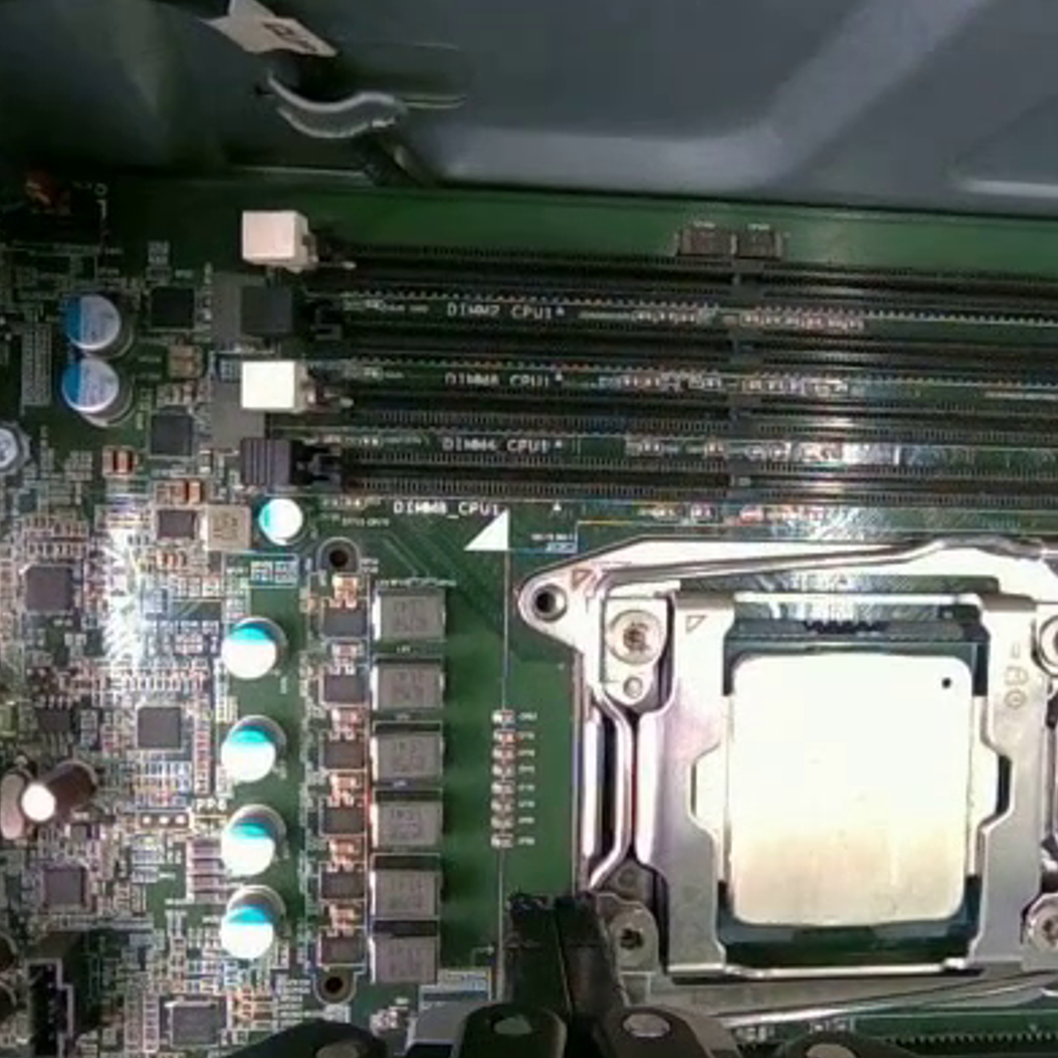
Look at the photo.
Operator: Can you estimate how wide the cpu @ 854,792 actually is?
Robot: ~40 mm
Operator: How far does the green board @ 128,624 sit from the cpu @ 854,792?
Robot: ~115 mm
